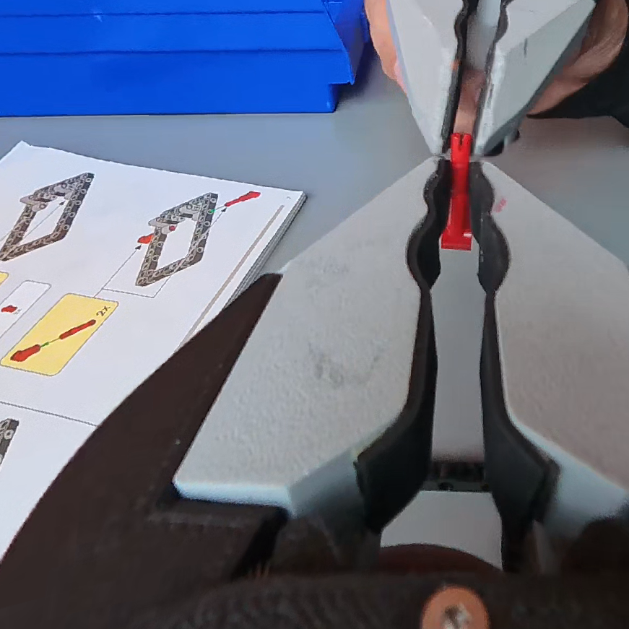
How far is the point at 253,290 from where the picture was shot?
98mm

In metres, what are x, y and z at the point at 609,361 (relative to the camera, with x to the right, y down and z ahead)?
(0.041, 0.007, 0.074)

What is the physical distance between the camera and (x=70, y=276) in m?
0.334

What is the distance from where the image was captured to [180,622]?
5.9cm

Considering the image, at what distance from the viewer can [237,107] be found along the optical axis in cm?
41.1

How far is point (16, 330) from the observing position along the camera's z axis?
1.038ft

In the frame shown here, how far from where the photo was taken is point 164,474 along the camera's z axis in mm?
76

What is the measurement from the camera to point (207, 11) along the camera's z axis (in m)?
0.350

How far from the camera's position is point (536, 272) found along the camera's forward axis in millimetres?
90

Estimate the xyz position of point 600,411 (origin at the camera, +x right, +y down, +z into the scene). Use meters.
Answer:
(0.036, 0.012, 0.069)

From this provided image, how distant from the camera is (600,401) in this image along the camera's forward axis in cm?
7.0
